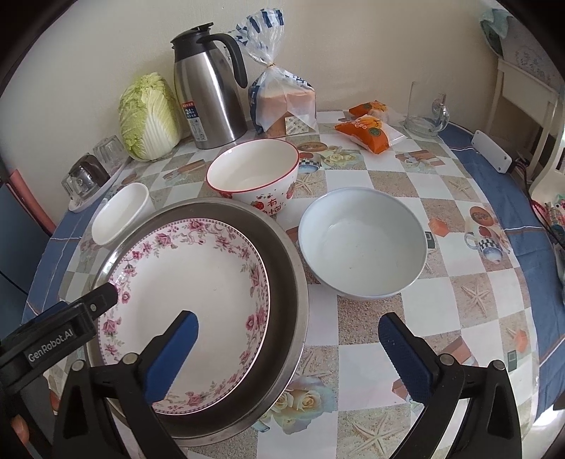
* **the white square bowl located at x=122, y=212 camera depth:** 28 cm
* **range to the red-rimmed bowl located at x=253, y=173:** 30 cm
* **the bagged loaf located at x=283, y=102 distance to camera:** 31 cm
